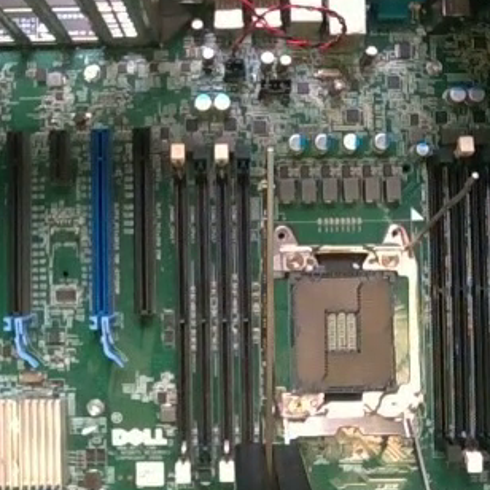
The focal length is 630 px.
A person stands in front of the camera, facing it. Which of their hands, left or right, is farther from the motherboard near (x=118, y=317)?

left

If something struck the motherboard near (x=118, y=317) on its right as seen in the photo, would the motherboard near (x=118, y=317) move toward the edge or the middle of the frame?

the edge

